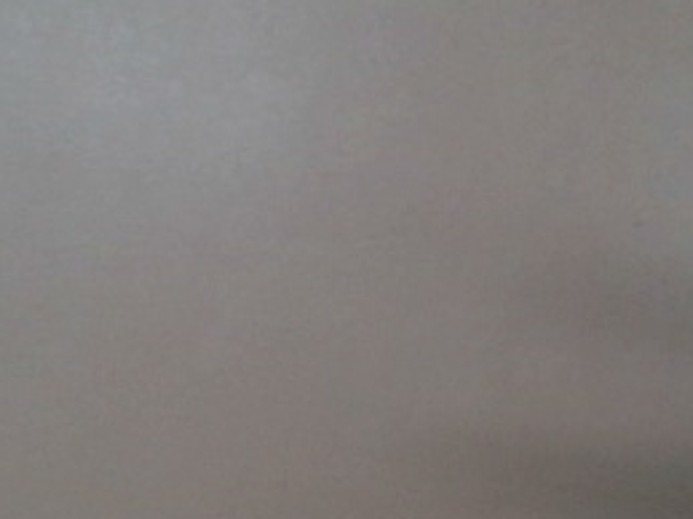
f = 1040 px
Q1. how far is point column 9, row 362 from point column 453, row 226 in real life
A. 24.6 in
B. 9.3 in
C. 15.1 in
D. 5.7 in
A1. B.

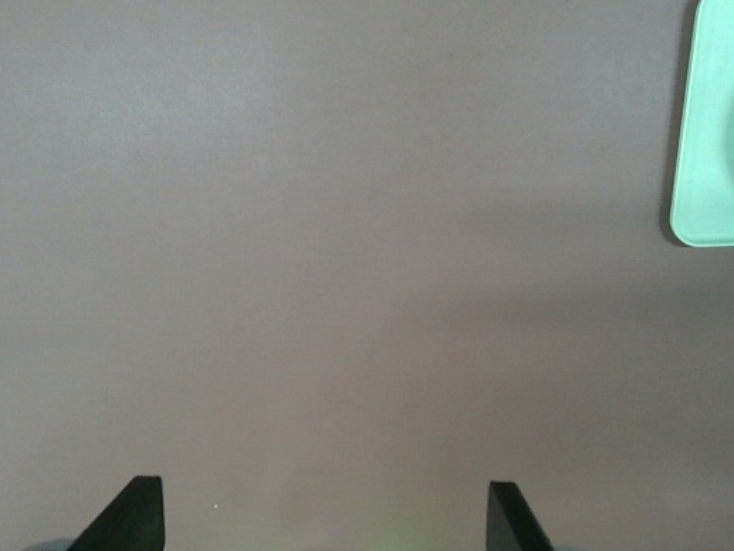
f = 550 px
Q2. how far is point column 250, row 358 from point column 16, row 307 in real life
A. 7.0 in
B. 10.8 in
A2. B.

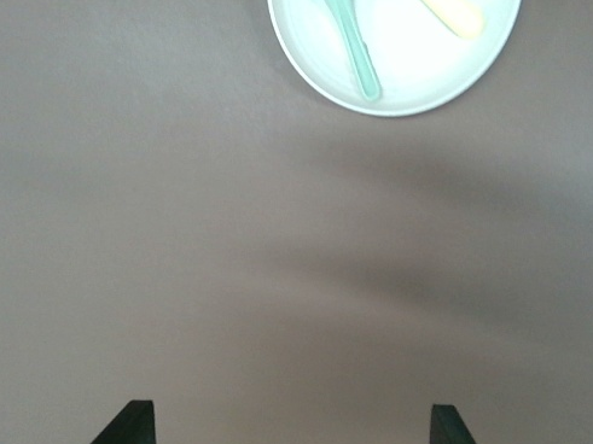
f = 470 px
Q3. how far is point column 365, row 71 from point column 470, row 282 in real life
A. 8.6 in
B. 17.1 in
A3. A.

